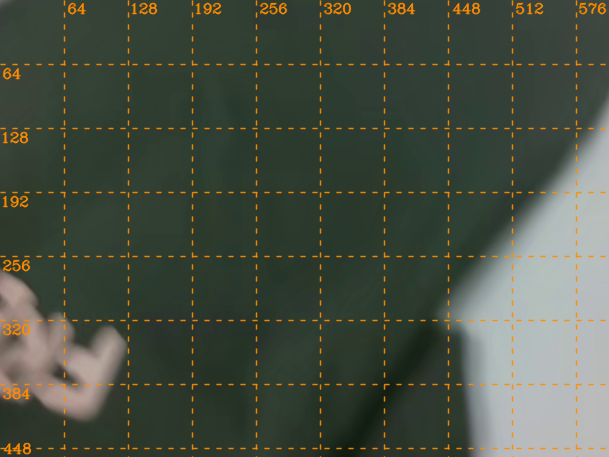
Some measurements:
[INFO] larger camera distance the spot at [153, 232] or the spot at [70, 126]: spot at [70, 126]
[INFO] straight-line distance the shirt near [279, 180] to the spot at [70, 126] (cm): 17
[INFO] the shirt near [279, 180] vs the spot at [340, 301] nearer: spot at [340, 301]
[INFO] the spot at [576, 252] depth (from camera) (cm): 36
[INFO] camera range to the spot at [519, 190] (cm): 38
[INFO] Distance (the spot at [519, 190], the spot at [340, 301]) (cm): 12
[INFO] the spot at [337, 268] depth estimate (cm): 37
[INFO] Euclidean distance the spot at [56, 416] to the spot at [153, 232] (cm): 12
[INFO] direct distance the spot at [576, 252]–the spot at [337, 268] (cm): 13
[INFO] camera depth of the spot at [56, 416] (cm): 35
